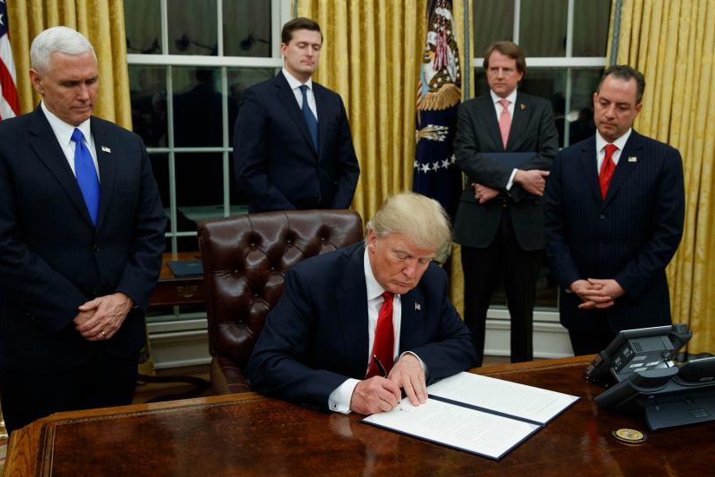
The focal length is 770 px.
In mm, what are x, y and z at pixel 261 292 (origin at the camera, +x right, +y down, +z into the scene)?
(-300, 169, 2390)

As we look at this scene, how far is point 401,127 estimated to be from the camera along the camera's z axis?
4385mm

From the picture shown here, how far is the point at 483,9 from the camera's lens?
455cm

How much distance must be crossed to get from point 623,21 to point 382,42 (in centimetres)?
133

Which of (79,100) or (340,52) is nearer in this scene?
(79,100)

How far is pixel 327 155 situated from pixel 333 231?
3.57ft

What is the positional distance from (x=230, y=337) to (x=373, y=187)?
213 centimetres

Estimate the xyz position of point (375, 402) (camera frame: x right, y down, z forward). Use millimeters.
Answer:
(39, 353, 1644)

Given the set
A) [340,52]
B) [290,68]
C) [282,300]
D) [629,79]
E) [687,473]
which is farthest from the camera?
[340,52]

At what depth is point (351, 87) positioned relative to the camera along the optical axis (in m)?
4.23

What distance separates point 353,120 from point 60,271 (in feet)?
7.76

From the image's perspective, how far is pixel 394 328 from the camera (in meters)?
2.00

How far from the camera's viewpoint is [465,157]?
374 centimetres

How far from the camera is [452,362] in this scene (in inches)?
75.9

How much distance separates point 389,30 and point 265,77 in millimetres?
751

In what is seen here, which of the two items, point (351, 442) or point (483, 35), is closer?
point (351, 442)

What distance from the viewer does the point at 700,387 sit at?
5.42 ft

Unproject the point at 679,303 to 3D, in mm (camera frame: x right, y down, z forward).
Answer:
(1808, 363, 4291)

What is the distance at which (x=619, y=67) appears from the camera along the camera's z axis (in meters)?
2.76

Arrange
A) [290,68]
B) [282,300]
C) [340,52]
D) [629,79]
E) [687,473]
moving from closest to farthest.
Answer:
1. [687,473]
2. [282,300]
3. [629,79]
4. [290,68]
5. [340,52]

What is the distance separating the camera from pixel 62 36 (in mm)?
2059

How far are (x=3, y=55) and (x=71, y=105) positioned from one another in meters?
1.56

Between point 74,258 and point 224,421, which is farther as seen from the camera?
point 74,258
